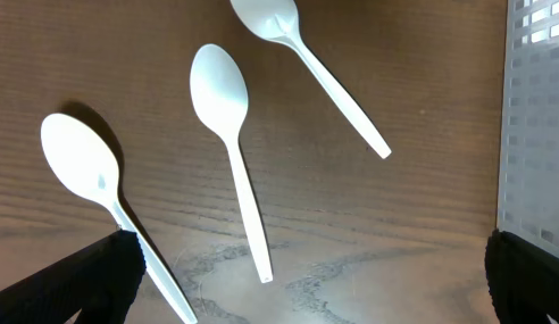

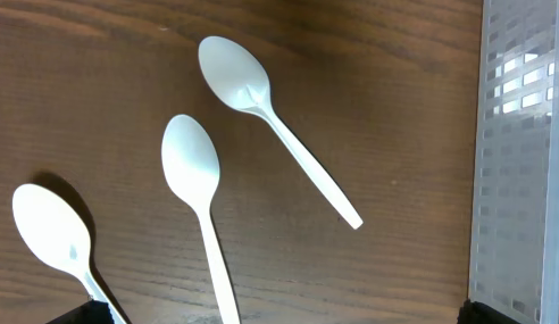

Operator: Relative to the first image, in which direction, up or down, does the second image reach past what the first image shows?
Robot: up
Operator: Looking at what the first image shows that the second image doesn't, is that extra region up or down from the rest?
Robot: down
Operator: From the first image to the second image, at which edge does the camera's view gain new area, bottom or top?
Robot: top
